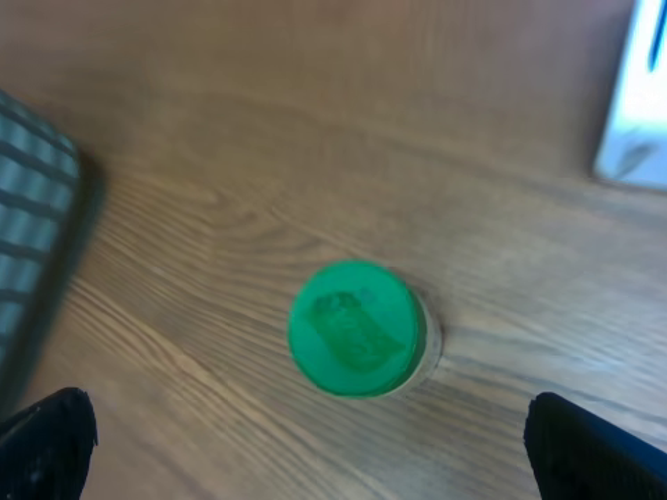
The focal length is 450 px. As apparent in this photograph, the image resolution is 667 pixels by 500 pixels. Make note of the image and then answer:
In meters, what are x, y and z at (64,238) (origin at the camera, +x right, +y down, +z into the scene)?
(-0.235, -0.010, 0.381)

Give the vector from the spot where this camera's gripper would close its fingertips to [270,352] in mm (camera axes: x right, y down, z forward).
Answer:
(-41, 38, 226)

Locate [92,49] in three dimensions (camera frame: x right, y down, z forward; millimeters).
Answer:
(-269, -224, 485)

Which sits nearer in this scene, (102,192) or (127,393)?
(127,393)

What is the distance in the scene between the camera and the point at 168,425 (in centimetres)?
33.4

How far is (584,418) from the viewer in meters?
0.080

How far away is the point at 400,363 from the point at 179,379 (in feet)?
0.679

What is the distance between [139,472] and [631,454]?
35.5 cm

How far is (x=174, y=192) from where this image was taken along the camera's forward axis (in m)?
0.389

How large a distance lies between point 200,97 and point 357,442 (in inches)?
12.57

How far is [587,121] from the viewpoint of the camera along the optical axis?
0.935 feet

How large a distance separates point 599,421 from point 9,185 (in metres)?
0.380

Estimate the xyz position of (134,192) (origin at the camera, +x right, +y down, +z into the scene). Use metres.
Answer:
(-0.184, -0.053, 0.407)

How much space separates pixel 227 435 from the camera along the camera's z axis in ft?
1.037

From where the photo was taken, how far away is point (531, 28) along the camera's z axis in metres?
0.313

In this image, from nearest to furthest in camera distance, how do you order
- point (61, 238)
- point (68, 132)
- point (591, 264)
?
point (591, 264)
point (61, 238)
point (68, 132)

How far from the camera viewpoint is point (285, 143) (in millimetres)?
361

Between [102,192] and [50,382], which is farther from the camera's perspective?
[102,192]

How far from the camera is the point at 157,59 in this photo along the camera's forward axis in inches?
17.39

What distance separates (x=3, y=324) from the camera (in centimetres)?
34.5

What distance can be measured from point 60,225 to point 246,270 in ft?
0.559

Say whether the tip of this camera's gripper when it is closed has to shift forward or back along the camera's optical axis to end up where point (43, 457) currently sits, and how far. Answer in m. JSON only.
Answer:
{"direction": "back", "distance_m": 0.019}

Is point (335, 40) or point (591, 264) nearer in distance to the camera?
point (591, 264)

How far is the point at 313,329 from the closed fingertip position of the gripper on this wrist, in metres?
0.127

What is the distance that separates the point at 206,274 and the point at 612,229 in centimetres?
27.9

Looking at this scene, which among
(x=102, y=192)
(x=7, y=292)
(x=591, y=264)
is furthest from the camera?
(x=102, y=192)

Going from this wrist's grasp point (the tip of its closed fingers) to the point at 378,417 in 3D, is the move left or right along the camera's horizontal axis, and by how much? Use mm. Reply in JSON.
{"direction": "right", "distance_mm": 33}
